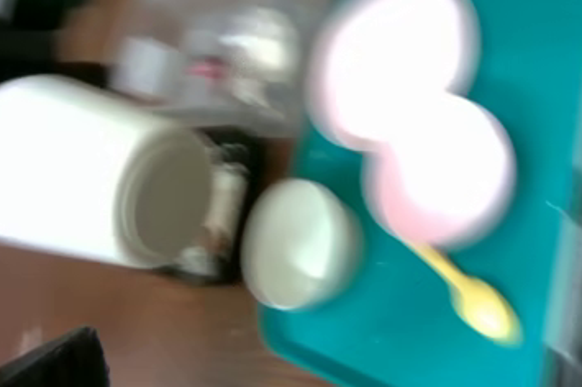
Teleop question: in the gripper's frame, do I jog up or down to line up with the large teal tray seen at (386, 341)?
down
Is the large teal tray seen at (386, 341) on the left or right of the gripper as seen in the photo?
right
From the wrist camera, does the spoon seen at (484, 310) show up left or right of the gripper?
right
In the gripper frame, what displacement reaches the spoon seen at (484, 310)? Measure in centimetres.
right by 9.3 centimetres; down by 19.5 centimetres; forward by 24.4 centimetres
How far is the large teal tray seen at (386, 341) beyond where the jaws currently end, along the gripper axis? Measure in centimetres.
28.0 centimetres
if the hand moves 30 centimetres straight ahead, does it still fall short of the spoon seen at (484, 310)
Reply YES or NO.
NO
